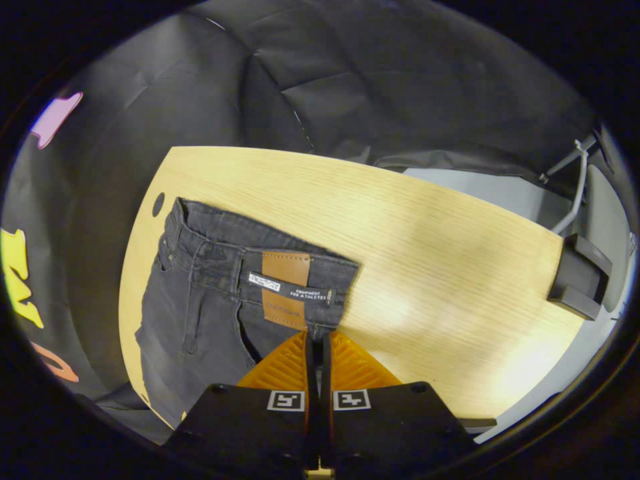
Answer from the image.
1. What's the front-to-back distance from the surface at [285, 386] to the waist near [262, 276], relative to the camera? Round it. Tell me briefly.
by 8 centimetres
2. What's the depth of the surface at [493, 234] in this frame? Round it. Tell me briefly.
About 10 centimetres from the camera.
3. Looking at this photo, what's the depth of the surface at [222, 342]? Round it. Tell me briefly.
It's roughly 16 centimetres from the lens.
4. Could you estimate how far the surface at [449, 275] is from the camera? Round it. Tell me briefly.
It's 11 centimetres away.
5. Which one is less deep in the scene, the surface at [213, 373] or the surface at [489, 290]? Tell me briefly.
Closer: the surface at [489, 290]
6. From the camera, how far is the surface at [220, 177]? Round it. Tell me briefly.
Somewhere near 23 centimetres.
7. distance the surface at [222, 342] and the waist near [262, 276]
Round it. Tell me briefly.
Best guess: 9 centimetres.
